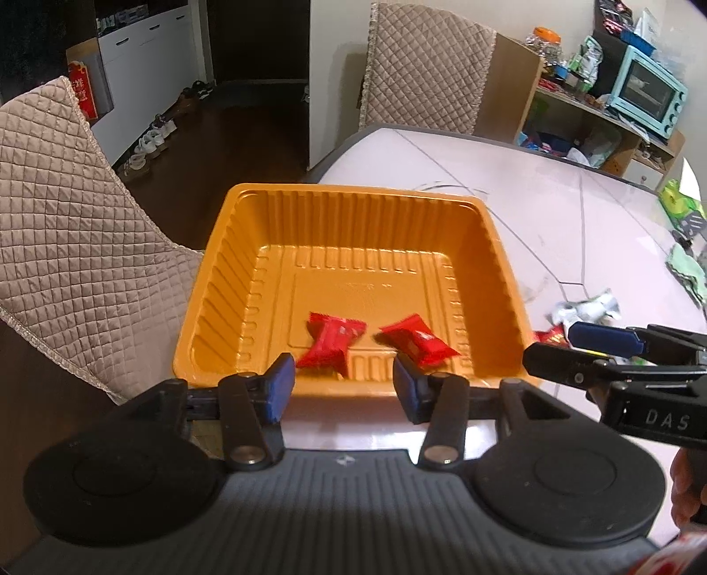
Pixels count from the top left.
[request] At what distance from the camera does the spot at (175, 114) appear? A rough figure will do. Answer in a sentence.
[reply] From where the picture was taken, the spot at (175, 114) is about 2.04 m away.
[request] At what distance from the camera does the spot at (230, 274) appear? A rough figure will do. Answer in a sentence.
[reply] From where the picture was taken, the spot at (230, 274) is about 0.29 m away.
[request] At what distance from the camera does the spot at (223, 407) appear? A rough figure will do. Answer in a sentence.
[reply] From where the picture was taken, the spot at (223, 407) is about 0.08 m away.
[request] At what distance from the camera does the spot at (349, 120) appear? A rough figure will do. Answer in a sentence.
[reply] From where the picture was taken, the spot at (349, 120) is about 1.38 m away.
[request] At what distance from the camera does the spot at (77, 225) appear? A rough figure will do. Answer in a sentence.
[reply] From where the picture was taken, the spot at (77, 225) is about 0.52 m away.
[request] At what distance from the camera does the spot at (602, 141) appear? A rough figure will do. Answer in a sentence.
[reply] From where the picture was taken, the spot at (602, 141) is about 1.02 m away.
